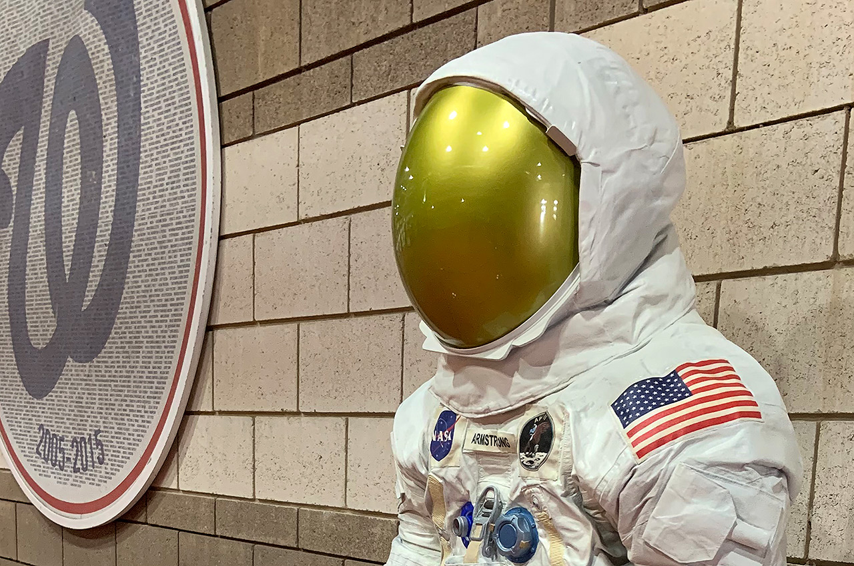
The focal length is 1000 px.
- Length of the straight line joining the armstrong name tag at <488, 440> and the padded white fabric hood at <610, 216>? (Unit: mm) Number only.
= 293
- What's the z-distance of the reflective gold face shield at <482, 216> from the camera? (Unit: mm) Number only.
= 1086
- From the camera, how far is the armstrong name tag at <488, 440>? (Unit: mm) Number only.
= 1150
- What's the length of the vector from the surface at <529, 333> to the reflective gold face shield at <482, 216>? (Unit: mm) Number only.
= 142
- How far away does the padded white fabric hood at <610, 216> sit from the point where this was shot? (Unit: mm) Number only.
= 1080
